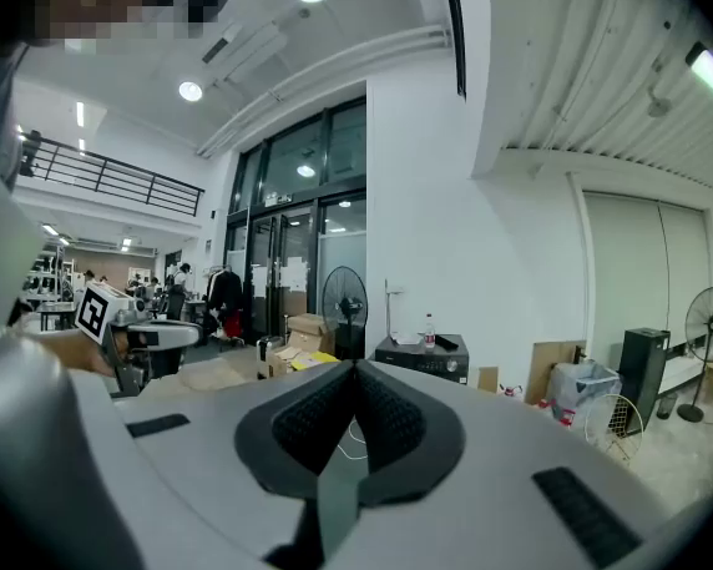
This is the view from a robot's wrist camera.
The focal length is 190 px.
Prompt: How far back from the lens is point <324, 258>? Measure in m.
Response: 2.708 m

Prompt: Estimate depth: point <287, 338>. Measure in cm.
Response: 250.8 cm

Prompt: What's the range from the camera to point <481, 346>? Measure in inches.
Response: 61.9 in

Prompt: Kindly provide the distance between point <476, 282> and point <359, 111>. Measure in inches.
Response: 131.9 in

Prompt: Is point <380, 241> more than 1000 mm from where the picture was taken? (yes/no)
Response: Yes

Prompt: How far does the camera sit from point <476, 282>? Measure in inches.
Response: 62.9 in

